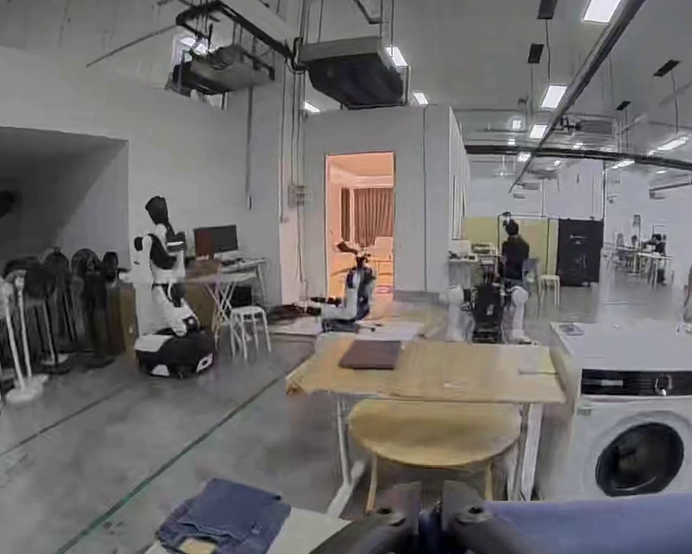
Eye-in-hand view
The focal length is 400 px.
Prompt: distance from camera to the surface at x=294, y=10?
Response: 5119 mm

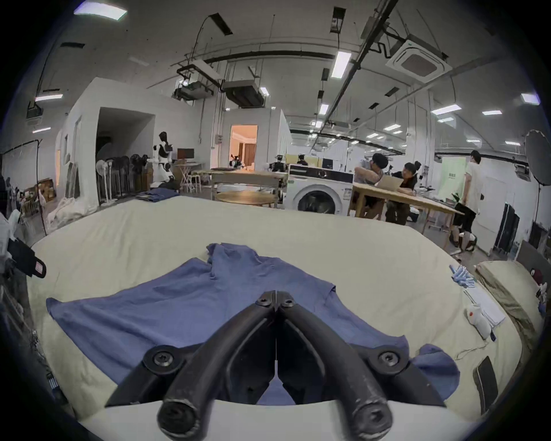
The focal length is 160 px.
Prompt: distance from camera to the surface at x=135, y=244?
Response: 398 mm

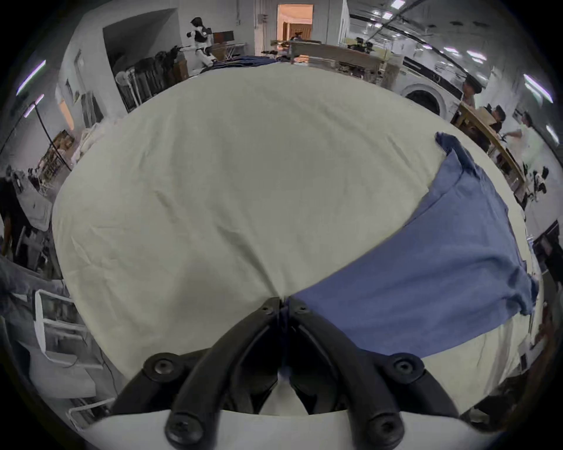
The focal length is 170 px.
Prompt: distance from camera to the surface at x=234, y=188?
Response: 147 mm

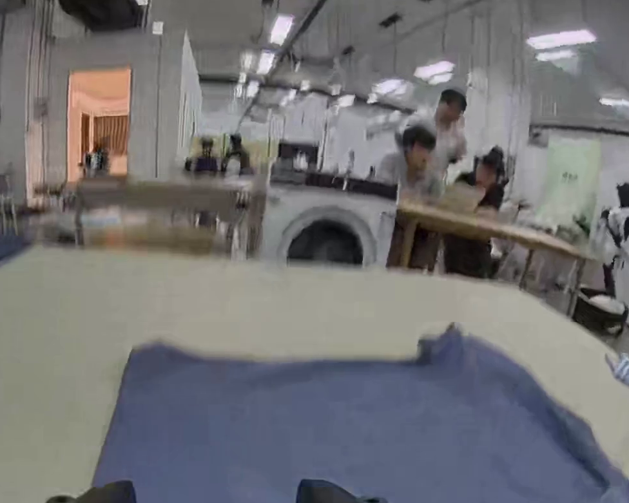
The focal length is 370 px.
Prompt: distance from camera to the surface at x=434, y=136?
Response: 2371 mm

